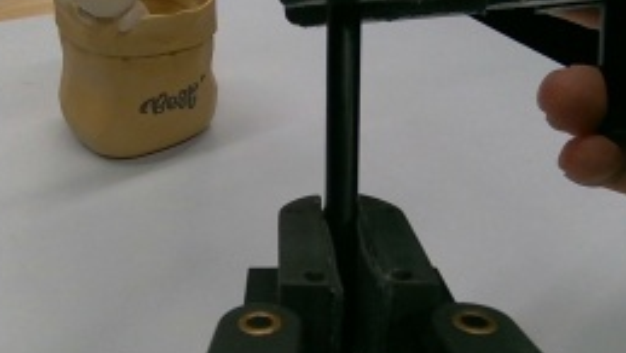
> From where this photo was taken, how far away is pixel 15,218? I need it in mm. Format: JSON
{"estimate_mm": 232}
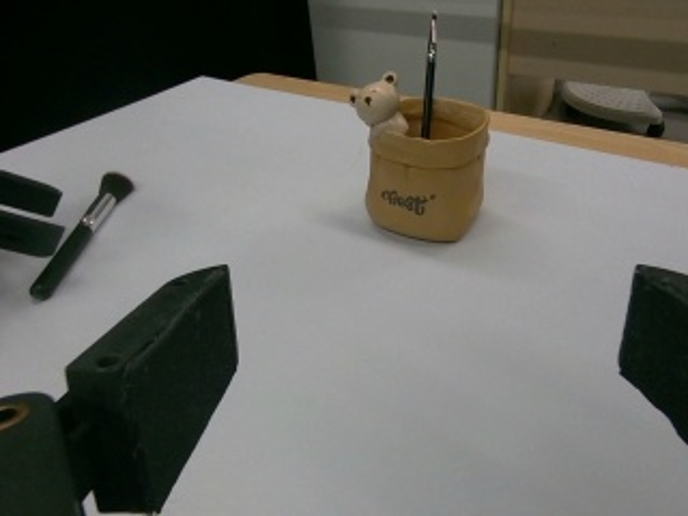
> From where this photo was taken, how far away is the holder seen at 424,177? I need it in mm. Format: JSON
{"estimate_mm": 287}
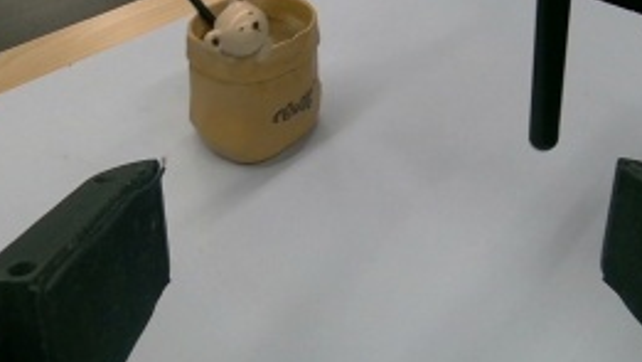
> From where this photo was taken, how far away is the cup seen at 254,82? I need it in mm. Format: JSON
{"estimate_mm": 288}
